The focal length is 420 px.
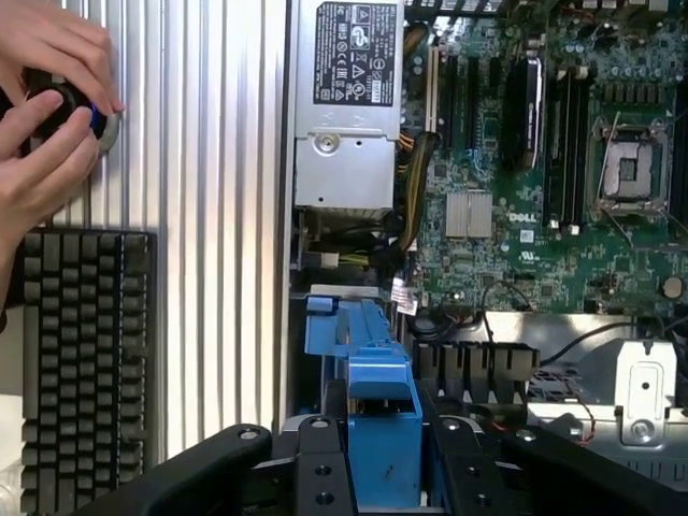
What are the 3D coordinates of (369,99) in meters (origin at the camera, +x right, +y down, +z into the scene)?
(0.016, -0.103, 0.266)

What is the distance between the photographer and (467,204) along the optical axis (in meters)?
0.406

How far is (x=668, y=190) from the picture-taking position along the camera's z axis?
0.410 m

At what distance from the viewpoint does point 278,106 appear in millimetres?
436

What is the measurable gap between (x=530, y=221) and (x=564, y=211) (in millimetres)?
32

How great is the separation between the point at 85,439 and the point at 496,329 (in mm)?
427

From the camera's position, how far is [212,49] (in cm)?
43.4

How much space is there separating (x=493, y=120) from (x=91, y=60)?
1.260 feet

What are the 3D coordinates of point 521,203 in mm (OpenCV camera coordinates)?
(176, -58, 414)

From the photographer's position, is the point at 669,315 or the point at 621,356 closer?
the point at 621,356

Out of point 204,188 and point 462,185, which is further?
point 204,188

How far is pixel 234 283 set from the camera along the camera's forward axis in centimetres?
44.7

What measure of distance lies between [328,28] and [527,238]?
273 millimetres

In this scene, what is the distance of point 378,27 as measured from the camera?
0.264m

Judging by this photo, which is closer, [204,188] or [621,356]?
[621,356]

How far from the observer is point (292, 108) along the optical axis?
0.266m

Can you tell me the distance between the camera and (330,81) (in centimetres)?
26.6

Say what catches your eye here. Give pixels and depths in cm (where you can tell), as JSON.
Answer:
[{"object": "keyboard", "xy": [81, 364], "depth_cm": 41.1}, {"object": "blue carrier", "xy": [385, 413], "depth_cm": 11.5}, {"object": "motherboard", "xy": [536, 162]}]
